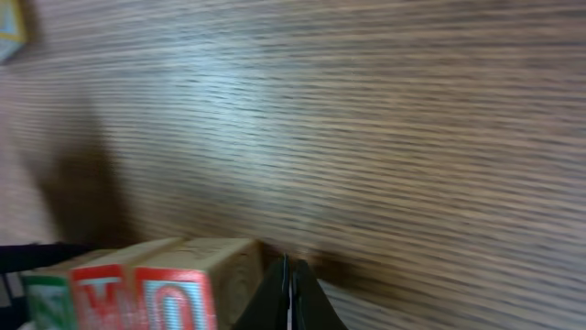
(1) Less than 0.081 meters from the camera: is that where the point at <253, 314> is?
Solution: yes
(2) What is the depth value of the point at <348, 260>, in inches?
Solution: Approximately 3.9 inches.
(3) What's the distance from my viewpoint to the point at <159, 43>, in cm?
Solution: 12.4 centimeters or so.
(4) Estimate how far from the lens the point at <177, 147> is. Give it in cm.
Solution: Approximately 12.3 centimeters.
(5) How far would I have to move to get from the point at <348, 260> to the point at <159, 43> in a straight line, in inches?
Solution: The distance is about 4.5 inches.
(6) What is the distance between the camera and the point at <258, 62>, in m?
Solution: Around 0.107 meters.
